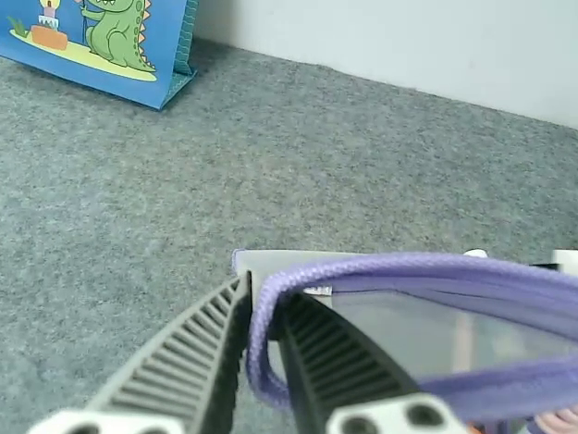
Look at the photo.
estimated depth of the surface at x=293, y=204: 36.3 centimeters
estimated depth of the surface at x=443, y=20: 43.2 centimeters
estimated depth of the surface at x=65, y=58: 41.7 centimeters
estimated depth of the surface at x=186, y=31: 40.7 centimeters
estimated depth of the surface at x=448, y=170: 40.8 centimeters
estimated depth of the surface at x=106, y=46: 40.9 centimeters
